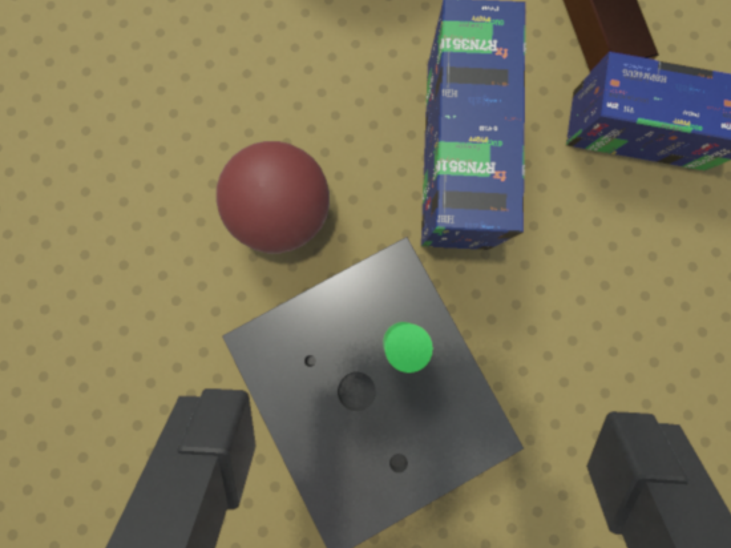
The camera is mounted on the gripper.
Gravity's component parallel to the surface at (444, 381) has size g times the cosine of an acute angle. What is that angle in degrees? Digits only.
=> 90
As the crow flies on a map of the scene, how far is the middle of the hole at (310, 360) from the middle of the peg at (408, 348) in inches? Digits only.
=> 1.9
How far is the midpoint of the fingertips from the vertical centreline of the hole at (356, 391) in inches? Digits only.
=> 0.9
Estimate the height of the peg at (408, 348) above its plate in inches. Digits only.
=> 1.3
